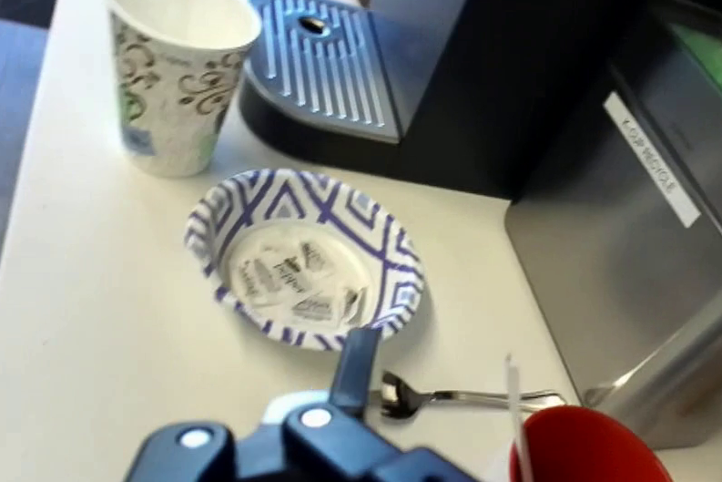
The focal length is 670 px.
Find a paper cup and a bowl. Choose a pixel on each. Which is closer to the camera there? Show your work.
Paper cup: at (175, 98), depth ≈ 40.6 cm
Bowl: at (394, 251), depth ≈ 46.1 cm
Depths: 40.6 < 46.1
Closer: paper cup
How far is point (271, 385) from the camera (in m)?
0.388
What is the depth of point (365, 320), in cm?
43.8
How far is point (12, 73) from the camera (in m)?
1.618
